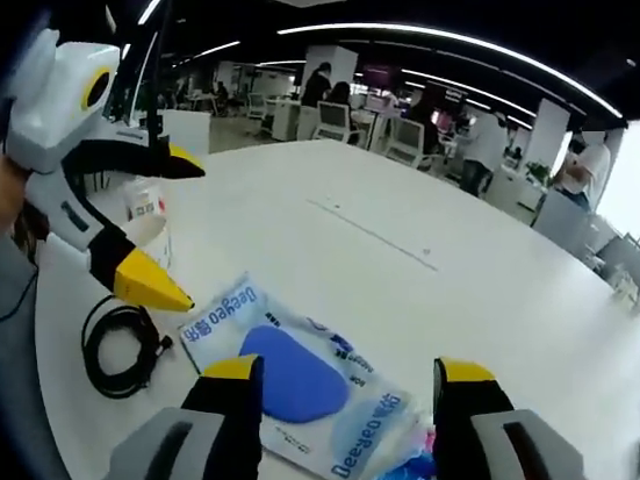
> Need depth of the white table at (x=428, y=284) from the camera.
approximately 33.1 centimetres
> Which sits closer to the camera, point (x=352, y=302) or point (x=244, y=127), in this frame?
point (x=352, y=302)
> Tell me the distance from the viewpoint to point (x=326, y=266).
approximately 33.7 centimetres
